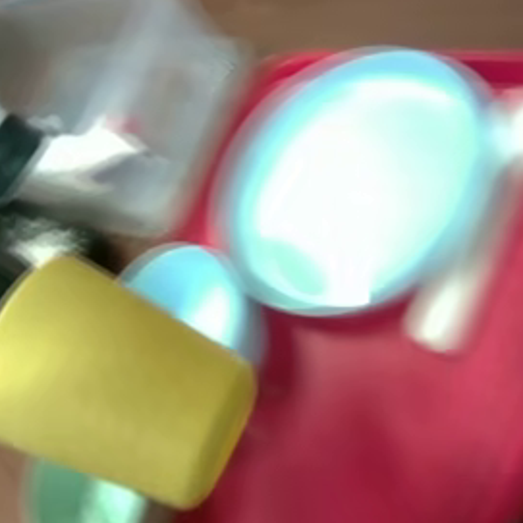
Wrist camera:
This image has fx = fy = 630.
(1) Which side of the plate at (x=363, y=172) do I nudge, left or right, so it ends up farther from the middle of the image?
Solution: left
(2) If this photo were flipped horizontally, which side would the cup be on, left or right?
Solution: right
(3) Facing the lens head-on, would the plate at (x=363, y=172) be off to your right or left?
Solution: left
